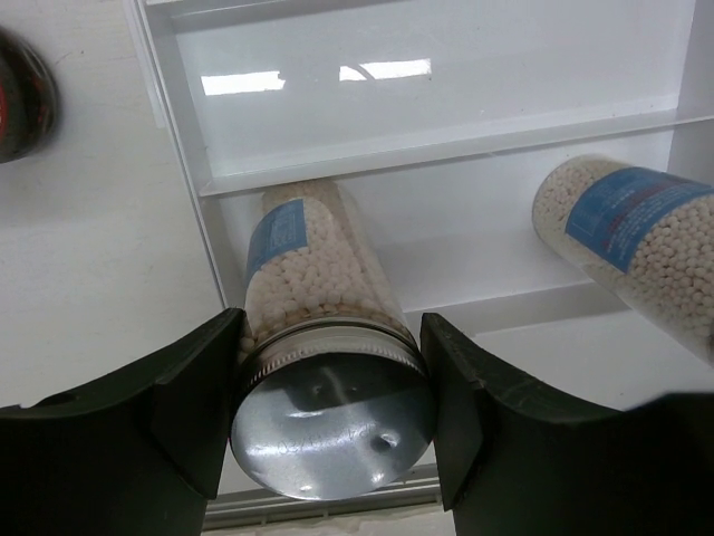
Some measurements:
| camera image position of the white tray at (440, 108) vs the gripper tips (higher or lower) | Higher |
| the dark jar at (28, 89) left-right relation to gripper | Left |
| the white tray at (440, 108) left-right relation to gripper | Right |
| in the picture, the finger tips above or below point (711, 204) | Below |
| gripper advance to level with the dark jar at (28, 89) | 10.8 cm |
